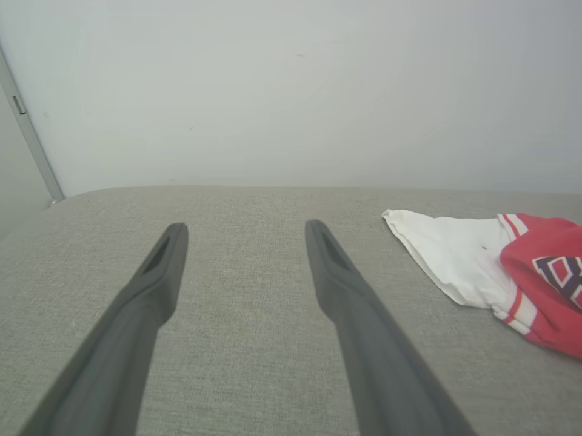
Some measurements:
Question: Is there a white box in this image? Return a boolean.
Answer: False

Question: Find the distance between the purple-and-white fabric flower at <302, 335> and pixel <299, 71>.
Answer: I can't see the purple-and-white fabric flower here.

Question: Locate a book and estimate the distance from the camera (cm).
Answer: No book in view, so I can't say.

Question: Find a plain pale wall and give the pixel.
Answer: <299, 91>

